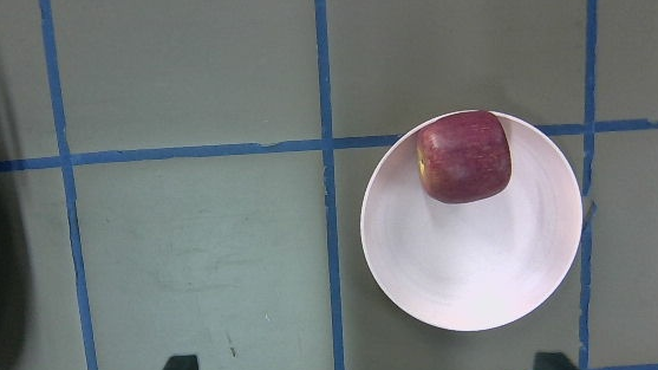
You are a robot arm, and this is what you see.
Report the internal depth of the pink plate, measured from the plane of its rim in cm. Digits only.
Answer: 2.4
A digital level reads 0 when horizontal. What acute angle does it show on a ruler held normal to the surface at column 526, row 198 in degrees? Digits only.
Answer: 84
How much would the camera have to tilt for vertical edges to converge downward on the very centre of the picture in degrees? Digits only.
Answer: 5
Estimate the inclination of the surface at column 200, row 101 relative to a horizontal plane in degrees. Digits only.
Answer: 0
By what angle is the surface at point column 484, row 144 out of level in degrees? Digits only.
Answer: 17
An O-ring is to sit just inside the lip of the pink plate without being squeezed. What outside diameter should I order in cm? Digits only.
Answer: 18.4
